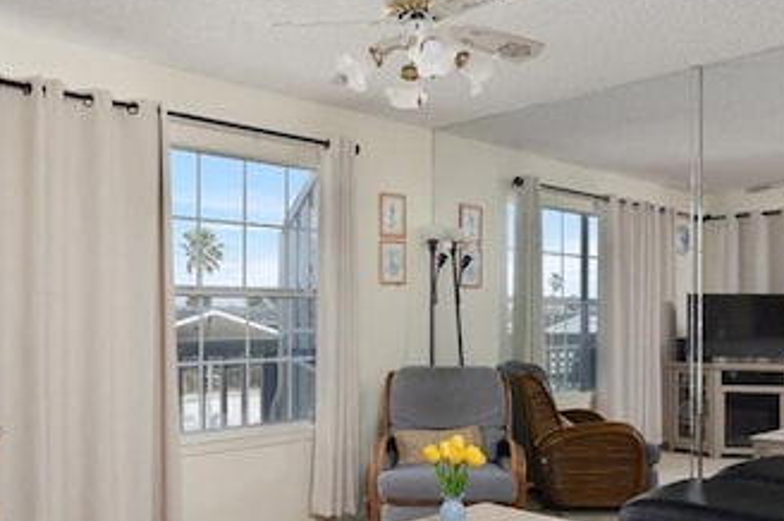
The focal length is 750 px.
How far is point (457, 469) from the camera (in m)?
2.68
